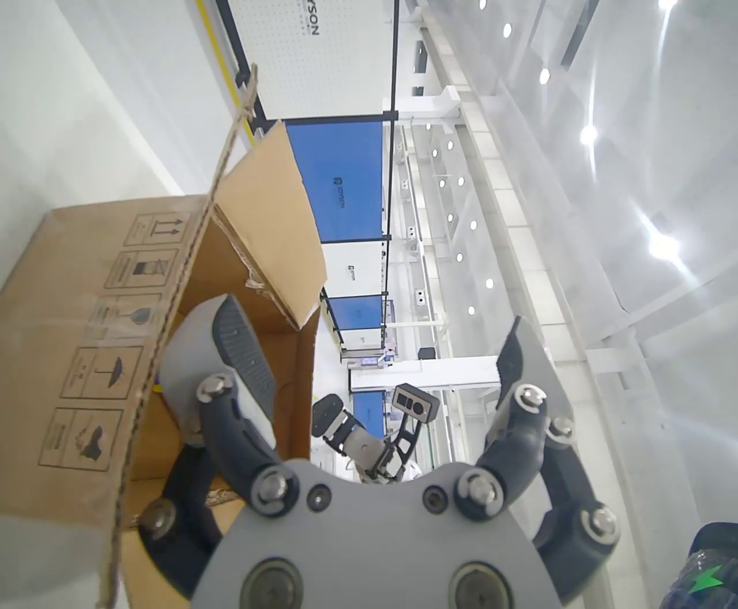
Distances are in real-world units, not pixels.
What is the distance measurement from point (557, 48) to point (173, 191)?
6234 millimetres

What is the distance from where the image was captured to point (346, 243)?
345.2 centimetres

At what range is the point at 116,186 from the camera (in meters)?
0.305

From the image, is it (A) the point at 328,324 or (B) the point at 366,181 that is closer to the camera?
(B) the point at 366,181

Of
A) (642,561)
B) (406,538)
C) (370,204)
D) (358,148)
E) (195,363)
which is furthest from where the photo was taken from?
(642,561)

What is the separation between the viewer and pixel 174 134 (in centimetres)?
127.4

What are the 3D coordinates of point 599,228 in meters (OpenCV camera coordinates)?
(3.318, -1.135, 3.966)

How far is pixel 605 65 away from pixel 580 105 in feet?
1.982

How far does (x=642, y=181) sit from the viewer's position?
128.22 inches

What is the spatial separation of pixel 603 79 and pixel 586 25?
3.009 ft

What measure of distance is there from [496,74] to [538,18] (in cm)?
134.3

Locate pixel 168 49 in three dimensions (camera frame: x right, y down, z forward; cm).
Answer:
(-99.7, -121.7, 119.9)

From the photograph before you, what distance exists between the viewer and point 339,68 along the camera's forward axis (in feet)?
6.152

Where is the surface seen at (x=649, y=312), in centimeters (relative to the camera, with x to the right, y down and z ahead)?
(353.7, 10.6, 337.6)

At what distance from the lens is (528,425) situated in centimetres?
7.6

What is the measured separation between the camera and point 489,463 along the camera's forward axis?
70 millimetres

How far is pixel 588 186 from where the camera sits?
4040 mm

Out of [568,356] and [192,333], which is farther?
[568,356]

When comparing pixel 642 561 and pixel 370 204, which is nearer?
pixel 370 204

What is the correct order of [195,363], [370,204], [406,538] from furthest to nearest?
1. [370,204]
2. [195,363]
3. [406,538]

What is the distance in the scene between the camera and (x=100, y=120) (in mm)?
280

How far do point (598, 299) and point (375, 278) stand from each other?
3.430 meters

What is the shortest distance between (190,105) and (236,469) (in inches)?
78.28
